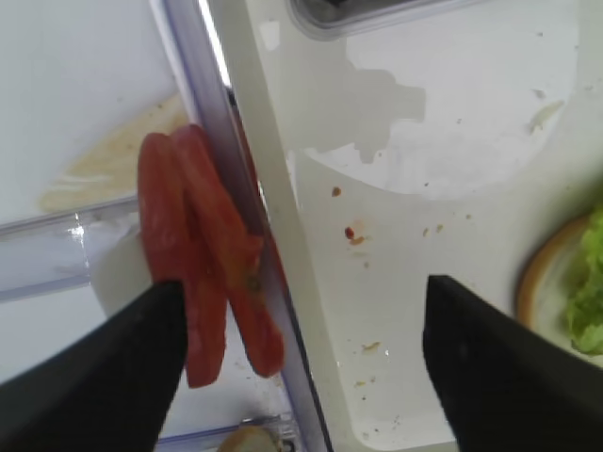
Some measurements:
Lining the jaws up with the tomato slice located at (x=176, y=250) requires a translation of 4.1 cm to the left and 0.3 cm up.
Along where the gripper points, the separation between its tips and the tomato slice located at (x=176, y=250) is 3.0 cm.
